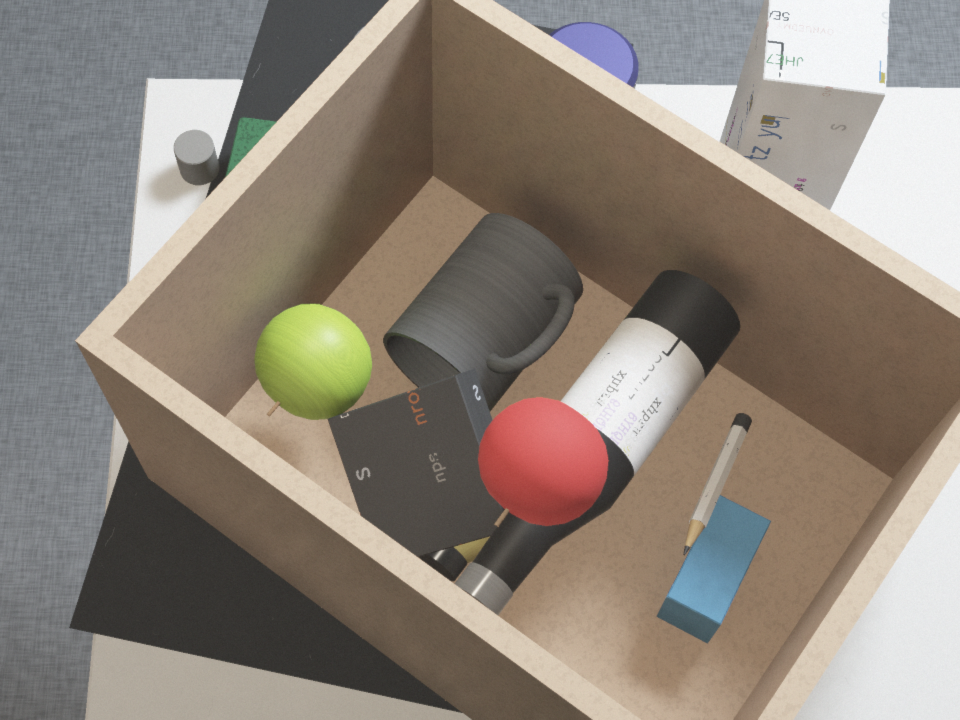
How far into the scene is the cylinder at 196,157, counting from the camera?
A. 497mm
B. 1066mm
B
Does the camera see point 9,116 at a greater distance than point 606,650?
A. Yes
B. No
A
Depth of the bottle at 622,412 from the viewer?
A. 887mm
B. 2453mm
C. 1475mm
A
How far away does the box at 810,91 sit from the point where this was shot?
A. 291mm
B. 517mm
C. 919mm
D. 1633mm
C
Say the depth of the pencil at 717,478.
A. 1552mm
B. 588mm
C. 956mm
C
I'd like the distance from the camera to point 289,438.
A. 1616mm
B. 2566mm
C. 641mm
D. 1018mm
D
